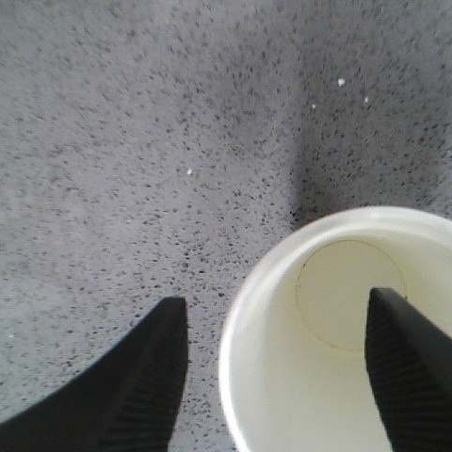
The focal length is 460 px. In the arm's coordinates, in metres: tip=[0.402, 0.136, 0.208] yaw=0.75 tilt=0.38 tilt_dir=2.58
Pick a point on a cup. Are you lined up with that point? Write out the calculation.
Cup: at (297, 395)
Spot straight below the gripper: (285, 289)
Gap right in the image ≈ 0.004 m
Gap up in the image ≈ -0.039 m
Image right, in the arm's axes = (cos(yaw), sin(yaw)) = (cos(0.75), sin(0.75)) = (0.732, 0.682)
Image up, in the arm's axes = (-sin(yaw), cos(yaw)) = (-0.682, 0.732)
Move = gap right * image right + gap up * image up = 0.004 * (0.732, 0.682) + (-0.039) * (-0.682, 0.732) = (0.030, -0.026) m
Target = tip + move = (0.402, 0.136) + (0.030, -0.026) = (0.432, 0.110) m
Distance to move = sqrt(0.030^2 + (-0.026)^2) = 0.040 m
Lined up (within 0.02 m)? 0.040 >= 0.02, so no
